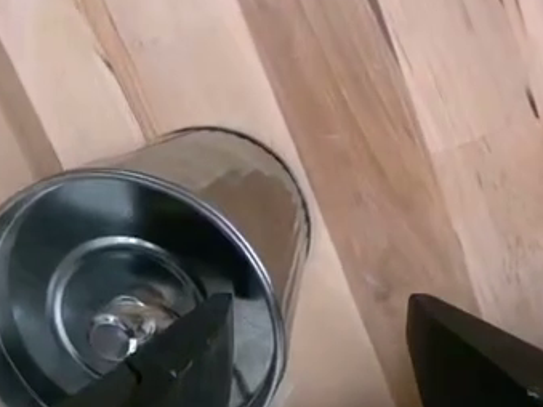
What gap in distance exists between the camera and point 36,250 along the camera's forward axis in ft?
0.397

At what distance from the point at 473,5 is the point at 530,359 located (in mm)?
142

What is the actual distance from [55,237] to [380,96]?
0.122m

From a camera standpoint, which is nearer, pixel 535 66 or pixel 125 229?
pixel 125 229

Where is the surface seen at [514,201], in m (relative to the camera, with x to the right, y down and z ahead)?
(0.091, -0.001, 0.192)

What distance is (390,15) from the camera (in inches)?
7.17

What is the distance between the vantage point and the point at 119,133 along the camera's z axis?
8.11 inches

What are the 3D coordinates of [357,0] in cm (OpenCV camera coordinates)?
(3.0, -7.0, 18.3)

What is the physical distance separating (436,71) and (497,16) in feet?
0.086

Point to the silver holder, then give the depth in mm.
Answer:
(135, 295), 117 mm

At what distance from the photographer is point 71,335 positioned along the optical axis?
12.3 centimetres

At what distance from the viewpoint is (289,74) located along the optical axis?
7.55 inches

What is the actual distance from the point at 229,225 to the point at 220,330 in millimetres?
29

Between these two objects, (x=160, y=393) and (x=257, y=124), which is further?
(x=257, y=124)

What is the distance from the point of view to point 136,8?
0.193m

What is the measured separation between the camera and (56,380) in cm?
12.7

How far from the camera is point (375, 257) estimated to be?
0.204m

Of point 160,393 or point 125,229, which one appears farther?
point 125,229
